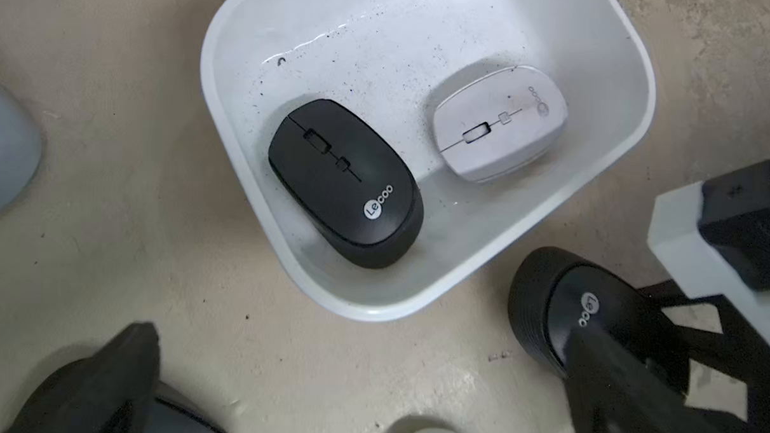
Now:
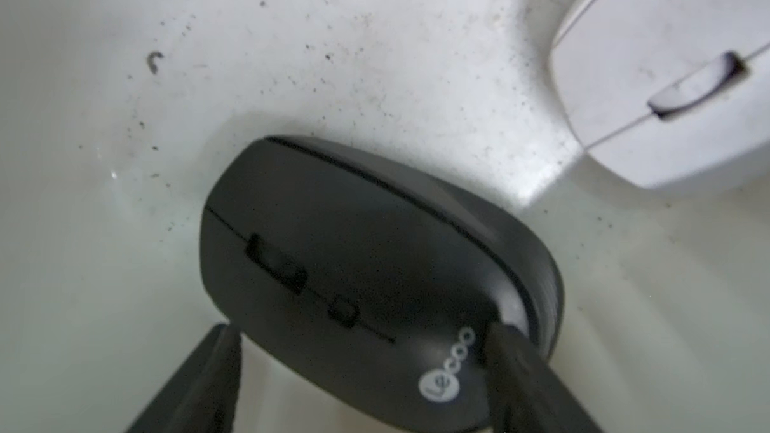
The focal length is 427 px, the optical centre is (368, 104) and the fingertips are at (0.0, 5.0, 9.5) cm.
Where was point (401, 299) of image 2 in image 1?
[368, 166]
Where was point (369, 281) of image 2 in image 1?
[357, 156]
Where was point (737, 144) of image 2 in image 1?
[488, 158]
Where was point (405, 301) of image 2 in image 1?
[369, 167]
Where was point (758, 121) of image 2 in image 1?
[494, 149]
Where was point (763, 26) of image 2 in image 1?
[494, 116]
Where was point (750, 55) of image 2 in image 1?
[491, 124]
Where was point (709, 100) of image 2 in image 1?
[480, 138]
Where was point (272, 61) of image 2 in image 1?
[329, 82]
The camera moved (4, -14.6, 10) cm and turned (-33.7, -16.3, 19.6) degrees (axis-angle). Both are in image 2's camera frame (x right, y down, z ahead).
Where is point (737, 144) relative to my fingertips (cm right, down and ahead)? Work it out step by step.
Same point in image 1: (488, 158)
Lens distortion: small
Corrected for the turn = (488, 158) rotated by (33.7, 16.3, -19.6) degrees = (631, -205)
Shift in y = -205 - 144 = -349 px
Pixels from centre = -205 - 104 = -309 px
Depth = (focal length × move down - pixels from centre × move ahead) / shift = (427 × (-14.6) - (-309) × 10) / (-349) = (-6234.2 - (-3090)) / (-349) = -3144.2 / (-349) = 9.0 cm
Right of the camera = (x - centre x) × depth / focal length = (737 - 368) × 9.0 / 427 = 7.8 cm
Down from the camera = (y - centre y) × depth / focal length = (144 - 104) × 9.0 / 427 = 0.8 cm
Offset = (right, down, depth) - fingertips = (7.8, 0.8, 9.0) - (0.0, 5.0, 9.5) = (7.8, -4.2, -0.5) cm
Between the fingers? no
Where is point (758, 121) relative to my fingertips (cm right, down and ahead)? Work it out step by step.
Same point in image 1: (494, 149)
Lens distortion: small
Corrected for the turn = (494, 149) rotated by (33.7, 16.3, -19.6) degrees = (639, -223)
Shift in y = -223 - 121 = -344 px
Pixels from centre = -223 - 104 = -327 px
Depth = (focal length × move down - pixels from centre × move ahead) / shift = (427 × (-14.6) - (-327) × 10) / (-344) = (-6234.2 - (-3270)) / (-344) = -2964.2 / (-344) = 8.6 cm
Right of the camera = (x - centre x) × depth / focal length = (758 - 368) × 8.6 / 427 = 7.9 cm
Down from the camera = (y - centre y) × depth / focal length = (121 - 104) × 8.6 / 427 = 0.3 cm
Offset = (right, down, depth) - fingertips = (7.9, 0.3, 8.6) - (0.0, 5.0, 9.5) = (7.9, -4.7, -0.9) cm
Between the fingers? no
